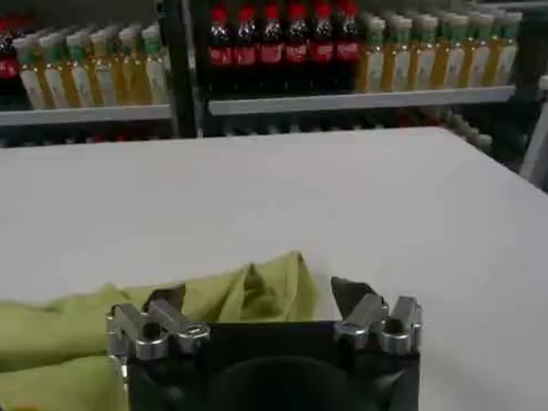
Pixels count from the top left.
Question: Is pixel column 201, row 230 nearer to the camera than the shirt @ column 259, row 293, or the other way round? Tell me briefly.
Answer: The shirt @ column 259, row 293 is in front.

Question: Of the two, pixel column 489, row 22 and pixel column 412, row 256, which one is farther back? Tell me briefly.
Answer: I think pixel column 489, row 22.

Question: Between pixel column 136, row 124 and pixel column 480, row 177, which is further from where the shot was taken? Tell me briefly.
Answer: I'd go with pixel column 136, row 124.

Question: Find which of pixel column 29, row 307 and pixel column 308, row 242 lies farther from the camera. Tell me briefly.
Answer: Pixel column 308, row 242.

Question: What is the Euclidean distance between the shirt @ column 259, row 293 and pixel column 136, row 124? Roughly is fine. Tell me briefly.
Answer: That's roughly 1.09 m.

